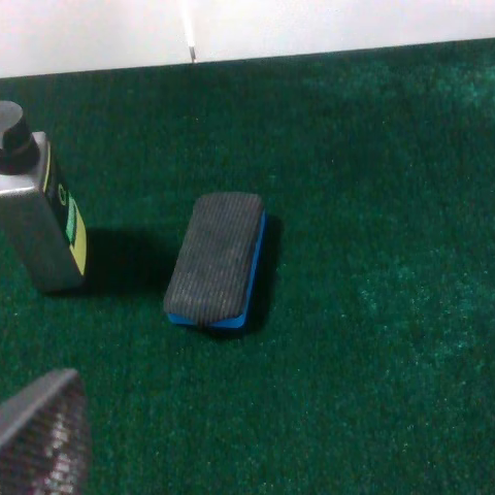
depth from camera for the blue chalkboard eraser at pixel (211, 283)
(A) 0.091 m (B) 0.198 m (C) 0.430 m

C

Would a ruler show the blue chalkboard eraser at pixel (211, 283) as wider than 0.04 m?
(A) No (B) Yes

B

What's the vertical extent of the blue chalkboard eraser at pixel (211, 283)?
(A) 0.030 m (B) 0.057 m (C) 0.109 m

A

